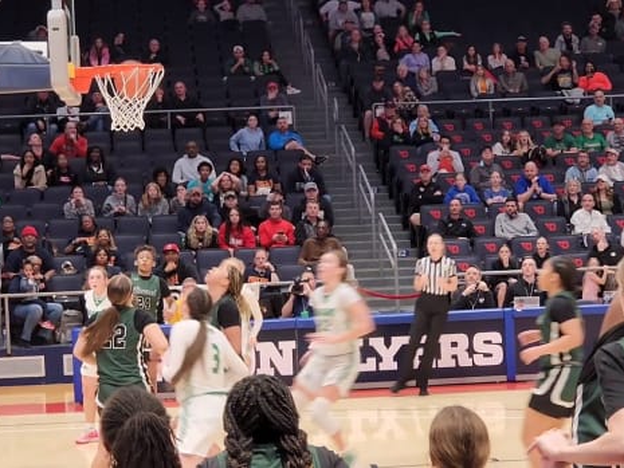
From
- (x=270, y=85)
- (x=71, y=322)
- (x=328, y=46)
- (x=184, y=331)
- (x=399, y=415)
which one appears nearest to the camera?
(x=184, y=331)

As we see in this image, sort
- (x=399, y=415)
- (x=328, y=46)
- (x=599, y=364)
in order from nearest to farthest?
(x=599, y=364) < (x=399, y=415) < (x=328, y=46)

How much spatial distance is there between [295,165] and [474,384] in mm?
5929

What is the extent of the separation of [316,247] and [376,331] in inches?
52.9

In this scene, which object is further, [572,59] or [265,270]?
[572,59]

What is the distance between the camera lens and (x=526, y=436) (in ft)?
29.9

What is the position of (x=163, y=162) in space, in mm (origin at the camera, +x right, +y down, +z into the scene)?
(-2358, -1126, 21093)

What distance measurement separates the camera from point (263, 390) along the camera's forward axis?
4.37m

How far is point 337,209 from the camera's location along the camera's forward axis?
2193 cm

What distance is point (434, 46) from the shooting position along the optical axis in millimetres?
25483

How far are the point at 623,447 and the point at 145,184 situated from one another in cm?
1670

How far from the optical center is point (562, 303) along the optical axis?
909 centimetres

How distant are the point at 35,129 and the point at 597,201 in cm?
903

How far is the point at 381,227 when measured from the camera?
2093 centimetres

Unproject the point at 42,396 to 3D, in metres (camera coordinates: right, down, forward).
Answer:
(-3.34, 2.01, 16.52)

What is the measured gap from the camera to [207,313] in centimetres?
860

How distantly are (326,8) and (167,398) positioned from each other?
11.9 m

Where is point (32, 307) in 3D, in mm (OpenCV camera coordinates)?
(-3614, 956, 17294)

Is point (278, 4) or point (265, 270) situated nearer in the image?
point (265, 270)

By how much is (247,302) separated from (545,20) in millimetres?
17893

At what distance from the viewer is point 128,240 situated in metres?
18.7

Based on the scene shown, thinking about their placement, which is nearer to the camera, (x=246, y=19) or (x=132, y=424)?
(x=132, y=424)

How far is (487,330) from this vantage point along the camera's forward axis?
1633 cm
